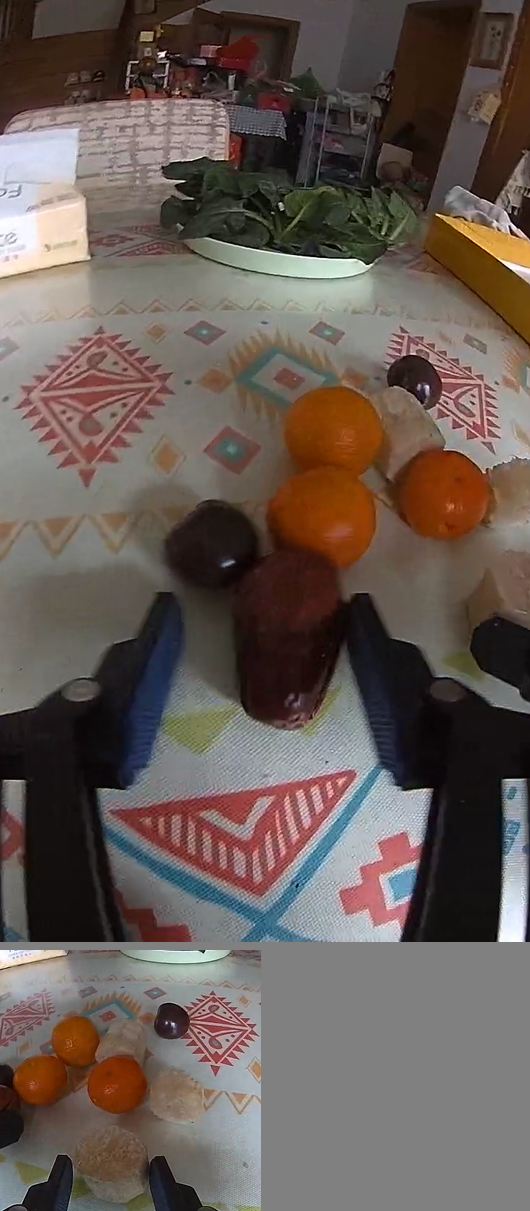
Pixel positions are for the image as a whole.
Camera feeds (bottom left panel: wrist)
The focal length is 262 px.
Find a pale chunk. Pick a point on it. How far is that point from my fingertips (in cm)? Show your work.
Where the fingertips would meet: at (110, 1167), depth ≈ 12.9 cm
Pale chunk: at (112, 1170), depth ≈ 10.8 cm
Forward = object depth − fingertip depth = 10.8 − 12.9 = -2.1 cm
Right of the fingertips ≈ 0.1 cm
Down from the fingertips ≈ -0.5 cm
Total distance = √(forward² + right² + down²) = √((-2.1)² + 0.1² + (-0.5)²) = 2.2 cm
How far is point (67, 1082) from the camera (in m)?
0.162
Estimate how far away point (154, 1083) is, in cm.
13.4
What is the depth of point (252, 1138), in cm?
13.0
